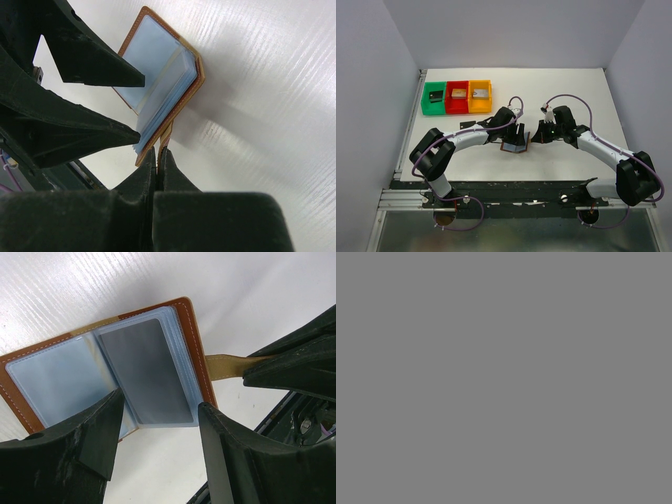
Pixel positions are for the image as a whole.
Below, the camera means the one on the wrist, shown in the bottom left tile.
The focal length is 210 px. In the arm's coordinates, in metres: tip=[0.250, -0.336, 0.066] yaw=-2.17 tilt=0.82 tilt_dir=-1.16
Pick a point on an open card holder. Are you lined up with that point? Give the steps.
Open card holder: pixel (185, 320)
Spot straight below the gripper: (152, 401)
Error right in the picture ≈ 0.012 m
Error up in the picture ≈ 0.059 m
Picture right, in the arm's axes = (cos(yaw), sin(yaw)) = (cos(-2.17), sin(-2.17)) = (-0.564, -0.826)
Picture up, in the arm's axes = (-sin(yaw), cos(yaw)) = (0.826, -0.564)
Move = error right * picture right + error up * picture up = 0.012 * (-0.564, -0.826) + 0.059 * (0.826, -0.564) = (0.042, -0.043) m
Goal = tip + move = (0.250, -0.336) + (0.042, -0.043) = (0.292, -0.379) m
Length of the move = sqrt(0.042^2 + (-0.043)^2) = 0.060 m
Lined up (within 0.02 m)? 0.060 >= 0.02, so no
